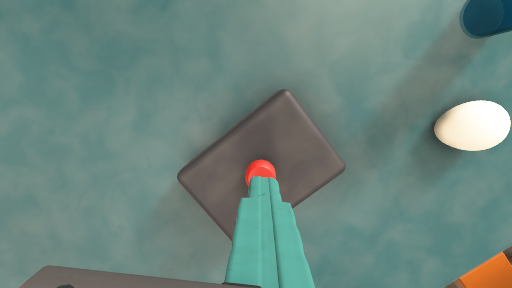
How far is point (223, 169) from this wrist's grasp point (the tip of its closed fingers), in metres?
0.057

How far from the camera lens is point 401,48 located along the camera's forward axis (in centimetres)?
27.1

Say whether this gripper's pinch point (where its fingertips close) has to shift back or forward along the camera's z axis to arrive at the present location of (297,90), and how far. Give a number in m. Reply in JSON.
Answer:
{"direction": "forward", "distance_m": 0.076}

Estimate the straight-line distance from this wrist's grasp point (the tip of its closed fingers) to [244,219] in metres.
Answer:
0.074

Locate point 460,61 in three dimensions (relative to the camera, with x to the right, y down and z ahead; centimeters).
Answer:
(21.5, -8.7, 27.3)

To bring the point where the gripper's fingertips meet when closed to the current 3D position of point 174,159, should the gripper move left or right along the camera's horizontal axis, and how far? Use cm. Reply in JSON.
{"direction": "left", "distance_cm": 9.8}

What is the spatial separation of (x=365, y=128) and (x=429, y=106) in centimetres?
7.1

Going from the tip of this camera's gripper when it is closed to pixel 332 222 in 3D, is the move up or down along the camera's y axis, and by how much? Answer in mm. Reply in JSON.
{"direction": "down", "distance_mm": 56}

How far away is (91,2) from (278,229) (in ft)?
0.966

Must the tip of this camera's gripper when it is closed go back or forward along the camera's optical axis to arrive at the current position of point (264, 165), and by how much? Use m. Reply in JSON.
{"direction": "forward", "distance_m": 0.028}

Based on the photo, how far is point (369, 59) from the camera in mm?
273

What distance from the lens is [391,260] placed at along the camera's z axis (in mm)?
319

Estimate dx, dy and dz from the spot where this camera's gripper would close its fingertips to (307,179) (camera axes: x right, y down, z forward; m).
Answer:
(0.044, -0.003, 0.043)

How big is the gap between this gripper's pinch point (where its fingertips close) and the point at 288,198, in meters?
0.056

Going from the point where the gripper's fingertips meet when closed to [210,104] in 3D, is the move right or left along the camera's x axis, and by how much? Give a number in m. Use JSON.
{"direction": "left", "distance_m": 0.055}

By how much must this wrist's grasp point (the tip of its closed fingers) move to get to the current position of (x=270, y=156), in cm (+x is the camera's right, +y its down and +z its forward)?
(0.8, -2.6, 3.9)

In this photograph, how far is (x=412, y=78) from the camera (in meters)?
0.277

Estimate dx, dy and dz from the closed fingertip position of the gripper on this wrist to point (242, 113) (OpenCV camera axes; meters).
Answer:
(-0.020, -0.071, 0.081)

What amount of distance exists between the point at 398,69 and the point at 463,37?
71 millimetres

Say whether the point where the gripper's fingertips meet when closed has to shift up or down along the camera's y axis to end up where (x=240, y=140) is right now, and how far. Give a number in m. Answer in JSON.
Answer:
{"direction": "up", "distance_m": 0.041}
